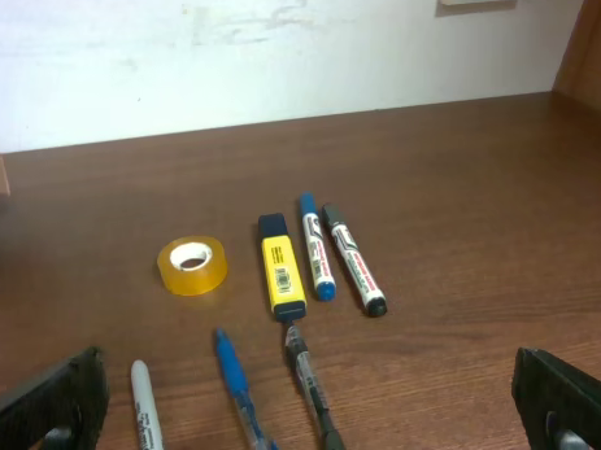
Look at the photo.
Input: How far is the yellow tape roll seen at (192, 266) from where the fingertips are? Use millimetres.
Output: Looks like 281 millimetres.
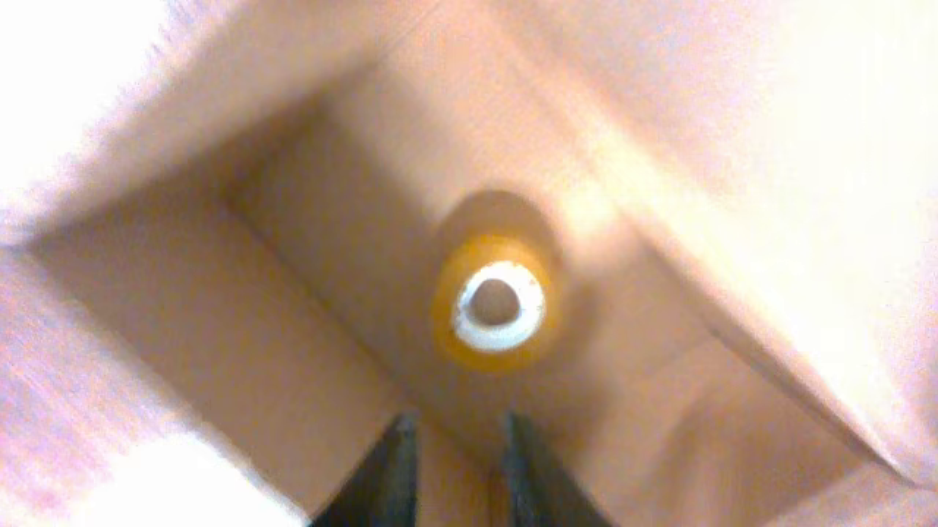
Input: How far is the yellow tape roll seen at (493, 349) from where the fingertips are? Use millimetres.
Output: Looks like 124 millimetres.
